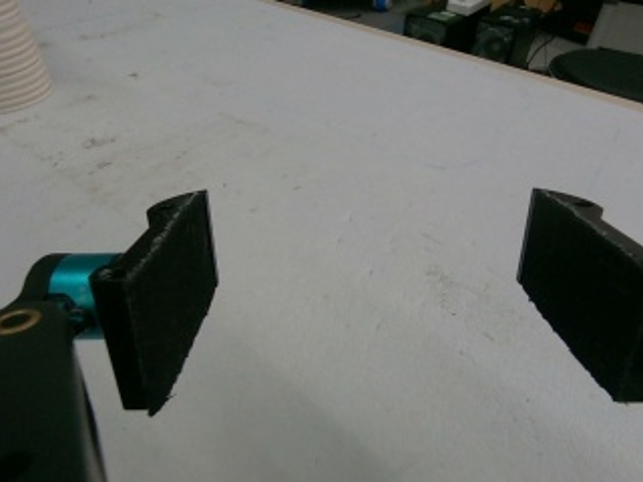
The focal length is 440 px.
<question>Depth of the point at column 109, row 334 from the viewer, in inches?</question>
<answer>3 in</answer>
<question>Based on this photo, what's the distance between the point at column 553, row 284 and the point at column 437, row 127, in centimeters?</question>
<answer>25 cm</answer>
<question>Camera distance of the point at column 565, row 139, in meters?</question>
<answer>0.32 m</answer>
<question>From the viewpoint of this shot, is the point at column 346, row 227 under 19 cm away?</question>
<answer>no</answer>
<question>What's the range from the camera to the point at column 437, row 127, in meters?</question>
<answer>0.33 m</answer>
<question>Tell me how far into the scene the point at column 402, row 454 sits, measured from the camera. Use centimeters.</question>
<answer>15 cm</answer>
